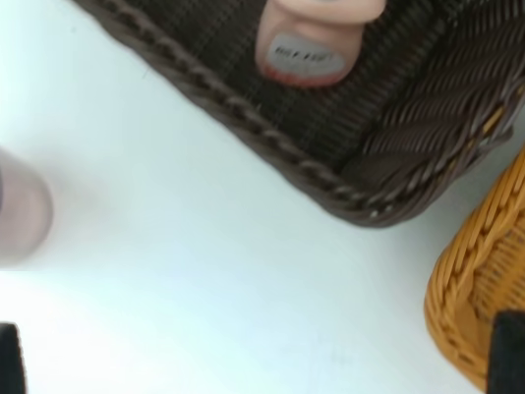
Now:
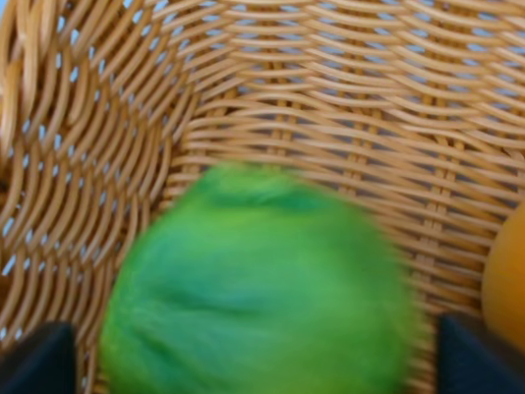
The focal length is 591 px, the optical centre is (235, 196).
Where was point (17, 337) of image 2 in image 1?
on the gripper
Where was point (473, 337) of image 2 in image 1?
on the gripper
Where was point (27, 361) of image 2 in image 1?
on the gripper
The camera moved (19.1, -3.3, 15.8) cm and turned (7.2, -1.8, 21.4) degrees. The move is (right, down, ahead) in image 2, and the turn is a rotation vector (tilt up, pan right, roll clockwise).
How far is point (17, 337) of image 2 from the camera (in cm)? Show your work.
Same point in image 1: it moves with the camera, so can't triangulate
Depth by eye ≈ 10.8 cm
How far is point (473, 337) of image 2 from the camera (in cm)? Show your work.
Same point in image 1: it moves with the camera, so can't triangulate
Depth by eye ≈ 11.4 cm
